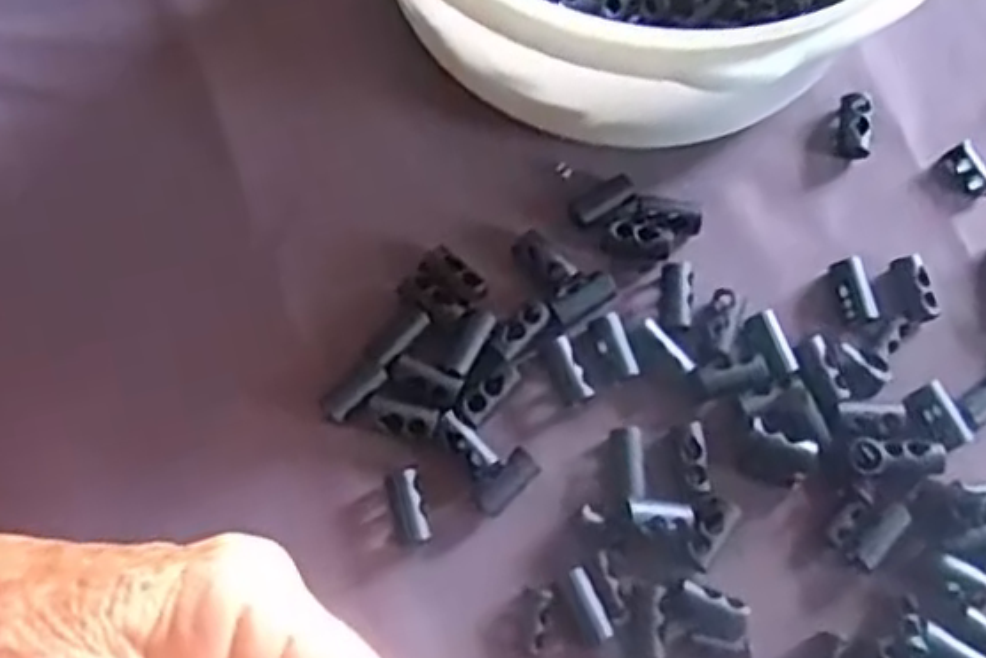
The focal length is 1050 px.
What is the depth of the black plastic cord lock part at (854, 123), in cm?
30.1
